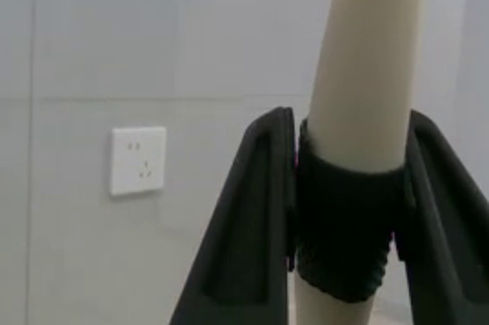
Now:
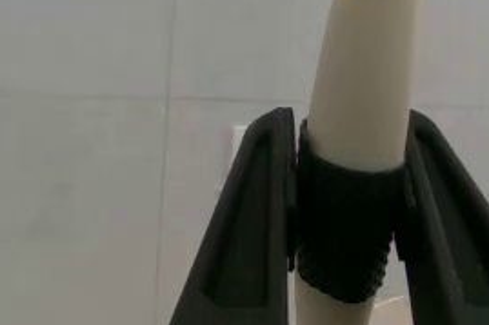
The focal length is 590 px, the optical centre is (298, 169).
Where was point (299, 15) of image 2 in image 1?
[192, 12]
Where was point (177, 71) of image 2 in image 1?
[52, 78]
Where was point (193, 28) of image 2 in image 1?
[69, 27]
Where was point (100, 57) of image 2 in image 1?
out of view
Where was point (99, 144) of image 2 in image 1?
out of view
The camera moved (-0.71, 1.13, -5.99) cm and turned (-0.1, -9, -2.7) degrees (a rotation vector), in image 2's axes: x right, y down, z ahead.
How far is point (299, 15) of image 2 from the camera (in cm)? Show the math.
Match in image 1: (192, 12)
Lens distortion: small
With the camera's turn undone = (192, 12) rotated by (0.1, 9, 2.7) degrees = (293, 11)
Parallax in x = 293 - 299 = -6 px, too small to triangulate
Estimated depth ≈ 80.3 cm
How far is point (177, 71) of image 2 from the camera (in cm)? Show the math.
Match in image 1: (52, 78)
Lens distortion: small
With the camera's turn undone = (52, 78) rotated by (0.1, 9, 2.7) degrees = (159, 73)
Parallax in x = 159 - 177 = -18 px
Pixels from centre = 159 - 298 = -139 px
Depth = (focal length × move right - pixels from centre × move ahead) / parallax = (590 × (-0.71) - (-139) × (-5.99)) / (-18) = (-418.9 - 832.61) / (-18) = -1251.51 / (-18) = 69.5 cm
